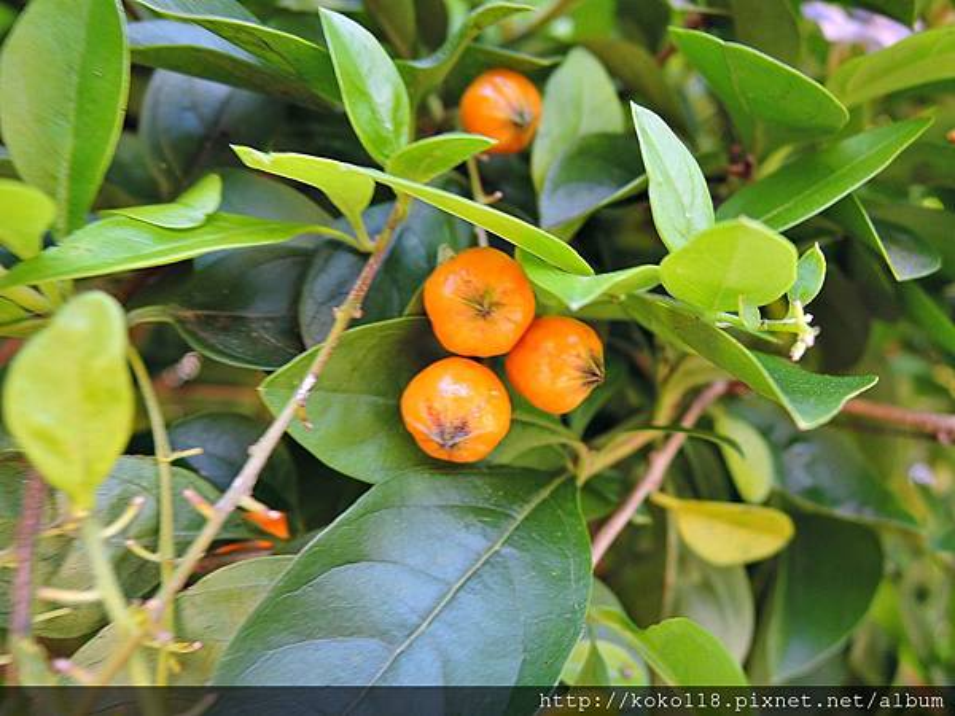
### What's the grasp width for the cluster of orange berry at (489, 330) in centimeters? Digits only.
1.9

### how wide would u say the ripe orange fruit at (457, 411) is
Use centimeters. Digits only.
1.1

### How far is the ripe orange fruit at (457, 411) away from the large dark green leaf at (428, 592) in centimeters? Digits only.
1.8

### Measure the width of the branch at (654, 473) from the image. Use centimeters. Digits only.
0.2

